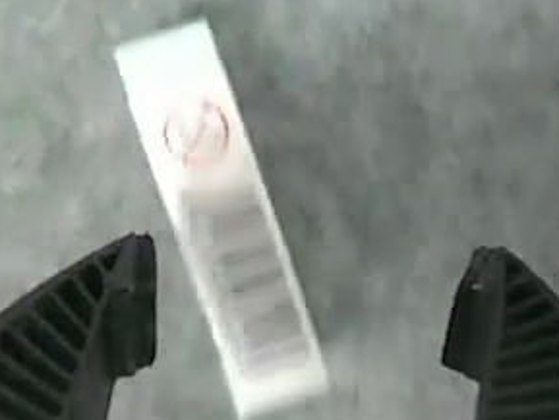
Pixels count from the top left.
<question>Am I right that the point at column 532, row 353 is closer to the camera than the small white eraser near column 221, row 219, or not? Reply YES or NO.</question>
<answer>YES</answer>
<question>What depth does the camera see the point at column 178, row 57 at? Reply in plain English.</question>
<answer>Seen from the camera, the point at column 178, row 57 lies at a depth of 13 centimetres.</answer>
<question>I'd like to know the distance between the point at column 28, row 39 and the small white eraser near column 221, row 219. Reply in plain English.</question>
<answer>The small white eraser near column 221, row 219 lies at a distance from the point at column 28, row 39 of about 5 centimetres.</answer>
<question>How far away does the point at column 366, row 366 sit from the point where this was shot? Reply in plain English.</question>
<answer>The camera's distance to the point at column 366, row 366 comes out to 15 centimetres.</answer>
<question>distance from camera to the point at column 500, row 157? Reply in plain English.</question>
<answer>The distance from the camera to the point at column 500, row 157 is 15 centimetres.</answer>
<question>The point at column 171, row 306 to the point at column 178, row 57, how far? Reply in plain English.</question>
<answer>distance from the point at column 171, row 306 to the point at column 178, row 57 is roughly 4 centimetres</answer>
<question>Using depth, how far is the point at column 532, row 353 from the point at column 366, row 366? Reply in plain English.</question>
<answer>Straight-line distance, the point at column 532, row 353 to the point at column 366, row 366: 5 centimetres.</answer>
